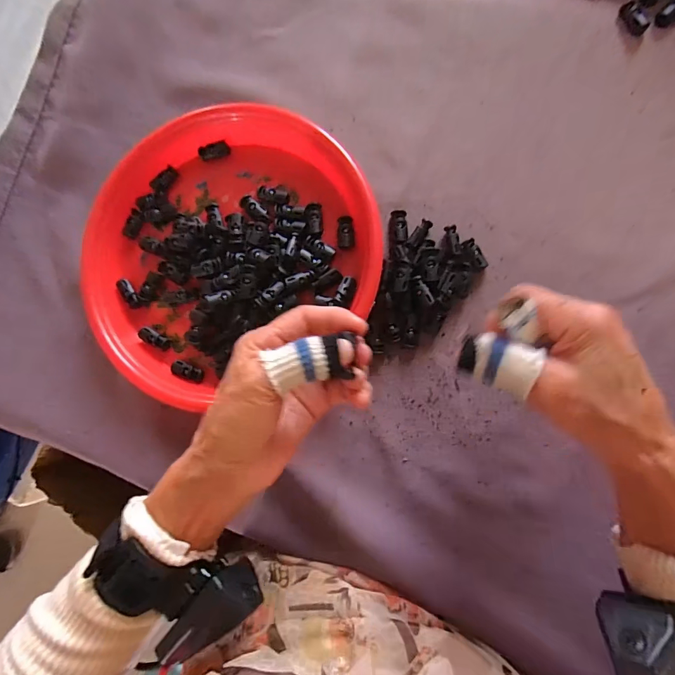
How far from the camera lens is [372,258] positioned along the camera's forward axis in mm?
323

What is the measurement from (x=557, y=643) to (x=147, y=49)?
23.91 inches

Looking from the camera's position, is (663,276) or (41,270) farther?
(41,270)

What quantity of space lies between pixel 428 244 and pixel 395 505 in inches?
8.36

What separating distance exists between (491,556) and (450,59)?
0.410 metres

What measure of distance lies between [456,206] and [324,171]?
116 mm

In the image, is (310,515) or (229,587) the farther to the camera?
(310,515)

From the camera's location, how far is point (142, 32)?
0.390 m

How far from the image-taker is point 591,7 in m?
0.342

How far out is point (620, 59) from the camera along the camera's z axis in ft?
1.093

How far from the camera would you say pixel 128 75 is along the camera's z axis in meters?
0.393

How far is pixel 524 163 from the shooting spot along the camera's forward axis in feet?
1.105

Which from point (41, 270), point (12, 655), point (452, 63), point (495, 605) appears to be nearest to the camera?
point (12, 655)

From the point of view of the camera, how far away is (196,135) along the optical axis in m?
0.364

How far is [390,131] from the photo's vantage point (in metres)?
0.357

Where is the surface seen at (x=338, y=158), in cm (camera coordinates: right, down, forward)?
(0.1, -14.8, 33.9)

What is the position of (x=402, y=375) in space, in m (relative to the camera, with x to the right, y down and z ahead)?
(0.053, 0.031, 0.336)

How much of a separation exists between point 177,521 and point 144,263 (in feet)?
0.820

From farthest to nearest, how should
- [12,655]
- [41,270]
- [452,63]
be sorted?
[41,270]
[452,63]
[12,655]

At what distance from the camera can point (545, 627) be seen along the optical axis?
0.298m

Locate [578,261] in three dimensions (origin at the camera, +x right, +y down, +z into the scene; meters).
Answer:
(0.192, -0.060, 0.326)

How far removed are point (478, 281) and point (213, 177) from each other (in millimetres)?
254
